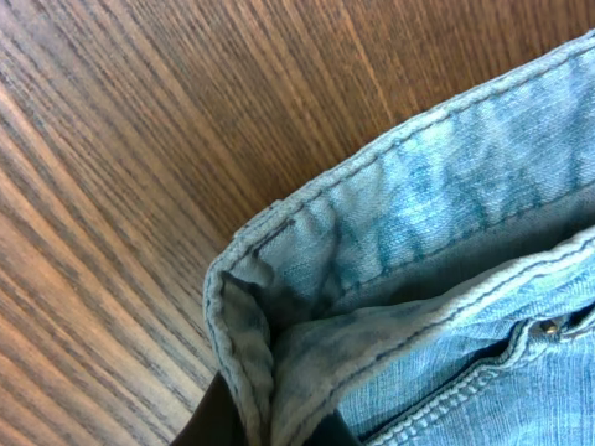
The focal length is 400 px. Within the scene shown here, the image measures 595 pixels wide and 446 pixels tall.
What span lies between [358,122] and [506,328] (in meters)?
0.076

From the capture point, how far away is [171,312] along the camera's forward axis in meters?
0.102

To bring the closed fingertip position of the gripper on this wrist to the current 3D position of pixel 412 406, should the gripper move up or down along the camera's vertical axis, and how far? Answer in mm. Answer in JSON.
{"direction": "down", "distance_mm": 24}

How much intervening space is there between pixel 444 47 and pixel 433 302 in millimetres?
61

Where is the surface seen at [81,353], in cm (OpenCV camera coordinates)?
(-5.7, 3.4, 10.1)

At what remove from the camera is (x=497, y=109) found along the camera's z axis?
95 mm

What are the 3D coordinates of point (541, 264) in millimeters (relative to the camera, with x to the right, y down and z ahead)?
(62, 11, 107)

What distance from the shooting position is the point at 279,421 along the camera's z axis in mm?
69

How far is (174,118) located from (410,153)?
5.3 cm

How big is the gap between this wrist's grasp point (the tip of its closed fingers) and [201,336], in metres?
0.023

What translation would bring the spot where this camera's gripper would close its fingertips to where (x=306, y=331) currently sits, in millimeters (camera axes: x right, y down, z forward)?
(9, -8, 1)

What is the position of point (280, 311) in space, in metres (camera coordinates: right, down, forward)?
(-0.004, 0.021, 0.097)

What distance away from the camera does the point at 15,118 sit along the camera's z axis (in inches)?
2.95

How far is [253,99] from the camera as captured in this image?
84 millimetres

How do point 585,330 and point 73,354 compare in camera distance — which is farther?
point 585,330

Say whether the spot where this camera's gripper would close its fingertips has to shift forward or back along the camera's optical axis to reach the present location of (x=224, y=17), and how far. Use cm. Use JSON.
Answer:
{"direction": "back", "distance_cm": 1.8}

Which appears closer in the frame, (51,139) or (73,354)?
(51,139)

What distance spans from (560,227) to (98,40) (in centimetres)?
11.8

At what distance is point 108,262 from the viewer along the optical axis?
0.092 metres

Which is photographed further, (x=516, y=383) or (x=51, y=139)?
(x=516, y=383)

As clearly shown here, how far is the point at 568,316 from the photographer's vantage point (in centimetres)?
12.5

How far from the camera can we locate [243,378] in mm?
75

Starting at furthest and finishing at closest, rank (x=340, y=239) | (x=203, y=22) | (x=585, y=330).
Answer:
(x=585, y=330)
(x=340, y=239)
(x=203, y=22)

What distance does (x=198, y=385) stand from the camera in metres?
0.115

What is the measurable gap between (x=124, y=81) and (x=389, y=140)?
2.27 inches

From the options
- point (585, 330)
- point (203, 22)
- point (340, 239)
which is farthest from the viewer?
point (585, 330)

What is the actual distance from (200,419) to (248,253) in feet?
0.122
